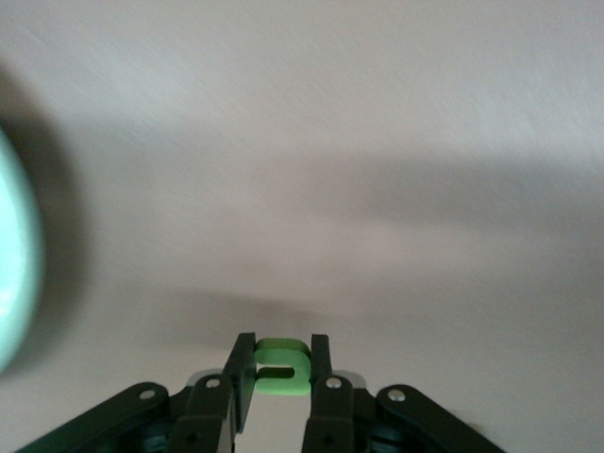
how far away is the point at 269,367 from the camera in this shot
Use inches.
About 6.2 inches
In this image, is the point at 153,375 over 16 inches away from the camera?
No
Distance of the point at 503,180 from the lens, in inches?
About 6.7 inches
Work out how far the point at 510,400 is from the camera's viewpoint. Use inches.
About 7.9 inches
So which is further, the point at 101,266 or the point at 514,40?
The point at 101,266
